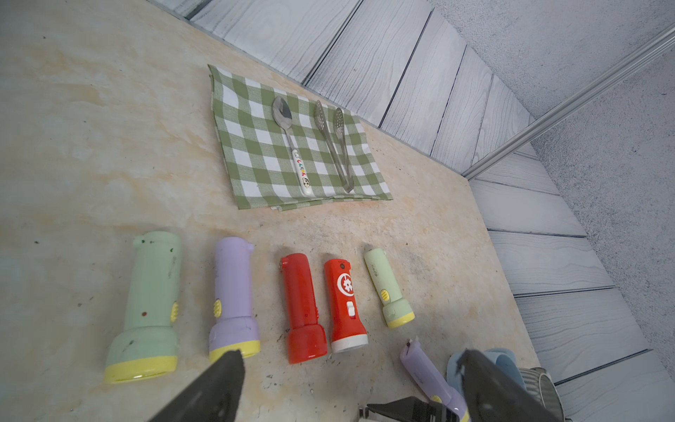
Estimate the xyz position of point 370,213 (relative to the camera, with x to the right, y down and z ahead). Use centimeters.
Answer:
(4.8, -1.8, 46.8)

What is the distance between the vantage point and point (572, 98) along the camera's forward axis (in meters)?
0.660

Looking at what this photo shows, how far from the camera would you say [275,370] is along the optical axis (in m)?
0.263

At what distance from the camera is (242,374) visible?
0.306 ft

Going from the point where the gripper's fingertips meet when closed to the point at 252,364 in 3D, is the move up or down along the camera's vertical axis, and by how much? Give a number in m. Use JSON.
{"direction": "down", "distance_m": 0.090}

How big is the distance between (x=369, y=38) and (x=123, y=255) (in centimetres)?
52.6

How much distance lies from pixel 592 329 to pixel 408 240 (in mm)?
532

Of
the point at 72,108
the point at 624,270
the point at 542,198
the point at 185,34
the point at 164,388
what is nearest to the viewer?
the point at 164,388

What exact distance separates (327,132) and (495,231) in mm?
666

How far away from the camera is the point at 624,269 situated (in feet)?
1.855

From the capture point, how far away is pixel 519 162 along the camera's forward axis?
2.525 ft

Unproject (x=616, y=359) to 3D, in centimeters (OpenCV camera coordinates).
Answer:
(63.7, 29.8, 55.0)

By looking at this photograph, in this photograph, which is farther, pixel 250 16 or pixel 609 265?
pixel 609 265

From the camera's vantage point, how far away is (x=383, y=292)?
36.7cm

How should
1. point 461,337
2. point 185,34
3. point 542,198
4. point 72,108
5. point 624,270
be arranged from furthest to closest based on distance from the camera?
point 542,198, point 624,270, point 461,337, point 185,34, point 72,108

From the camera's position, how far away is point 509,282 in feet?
2.419

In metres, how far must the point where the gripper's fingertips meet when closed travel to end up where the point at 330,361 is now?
0.237

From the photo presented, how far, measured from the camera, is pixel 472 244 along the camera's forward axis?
26.71 inches

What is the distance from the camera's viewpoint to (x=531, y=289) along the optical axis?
2.280ft

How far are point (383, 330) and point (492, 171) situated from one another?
0.723 metres

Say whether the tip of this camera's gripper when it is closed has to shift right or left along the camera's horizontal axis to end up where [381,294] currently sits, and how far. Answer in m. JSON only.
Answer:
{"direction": "right", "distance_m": 0.056}

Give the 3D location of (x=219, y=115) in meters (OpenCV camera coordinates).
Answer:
(-0.180, -0.144, 0.334)

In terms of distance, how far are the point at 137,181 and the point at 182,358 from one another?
0.605ft

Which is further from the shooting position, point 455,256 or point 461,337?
point 455,256

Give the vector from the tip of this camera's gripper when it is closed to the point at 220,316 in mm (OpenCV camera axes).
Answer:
(-123, 34, 135)

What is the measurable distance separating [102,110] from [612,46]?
39.24 inches

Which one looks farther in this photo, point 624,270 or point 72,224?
point 624,270
